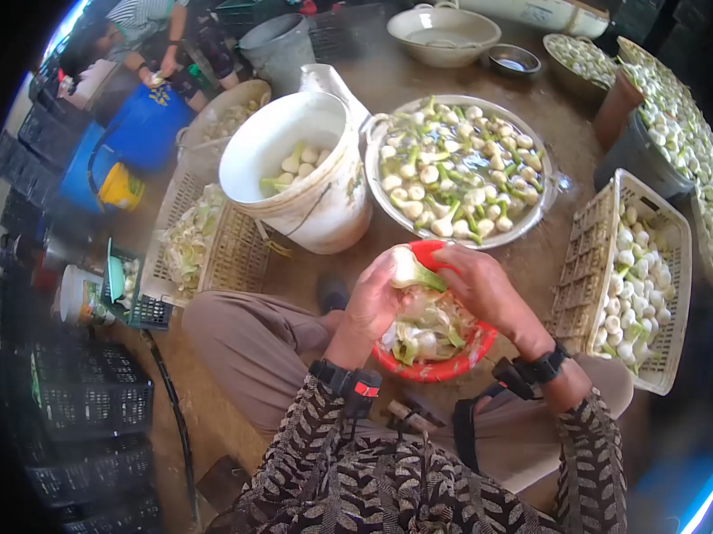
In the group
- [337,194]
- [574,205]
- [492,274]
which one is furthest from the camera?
[574,205]

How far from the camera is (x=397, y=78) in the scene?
958mm

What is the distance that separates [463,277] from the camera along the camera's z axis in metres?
0.297

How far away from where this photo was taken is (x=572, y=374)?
0.236 meters

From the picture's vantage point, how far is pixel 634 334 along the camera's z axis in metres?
0.375

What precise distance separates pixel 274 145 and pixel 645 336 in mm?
1075

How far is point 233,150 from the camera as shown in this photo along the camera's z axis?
0.552 meters

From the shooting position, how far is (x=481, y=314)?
0.281 metres

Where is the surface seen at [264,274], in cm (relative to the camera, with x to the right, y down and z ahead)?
(-31.6, 2.3, 90.1)

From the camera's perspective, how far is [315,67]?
647mm

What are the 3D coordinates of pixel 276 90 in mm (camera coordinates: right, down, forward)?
(-362, -731, 934)

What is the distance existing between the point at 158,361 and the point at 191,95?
4.385 feet

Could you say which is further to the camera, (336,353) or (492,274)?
(336,353)

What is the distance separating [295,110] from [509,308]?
25.54 inches

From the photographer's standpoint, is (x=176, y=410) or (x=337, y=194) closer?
(x=337, y=194)

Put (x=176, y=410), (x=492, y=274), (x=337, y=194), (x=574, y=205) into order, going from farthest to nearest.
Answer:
(x=176, y=410) → (x=574, y=205) → (x=337, y=194) → (x=492, y=274)

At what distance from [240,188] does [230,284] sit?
10.75 inches

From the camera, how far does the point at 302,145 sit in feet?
2.404

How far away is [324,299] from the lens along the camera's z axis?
0.789 meters

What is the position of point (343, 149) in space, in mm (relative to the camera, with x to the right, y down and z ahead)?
(-30, -230, 502)

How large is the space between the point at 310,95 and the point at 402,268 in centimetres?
51.2

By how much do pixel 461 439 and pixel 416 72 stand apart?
4.080 ft
